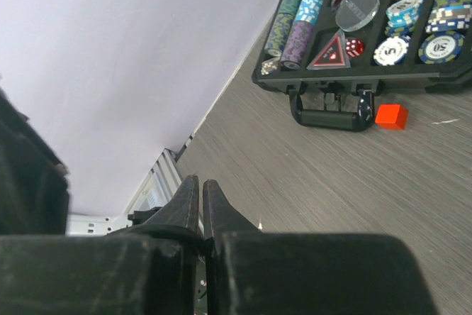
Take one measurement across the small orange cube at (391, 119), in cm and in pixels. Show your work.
True span: about 3.1 cm
Opposite edges: (391, 104), (391, 129)
Span in the image = 129 - 104 = 25 px
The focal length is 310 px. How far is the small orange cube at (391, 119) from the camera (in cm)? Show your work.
Distance from the camera = focal length * true span / span in the image = 310 * 3.1 / 25 = 38.4 cm
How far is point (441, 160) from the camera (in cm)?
34.1
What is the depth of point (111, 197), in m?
0.89
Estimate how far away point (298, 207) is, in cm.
46.6
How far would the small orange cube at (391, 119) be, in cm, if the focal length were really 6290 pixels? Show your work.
Distance from the camera = focal length * true span / span in the image = 6290 * 3.1 / 25 = 780.0 cm
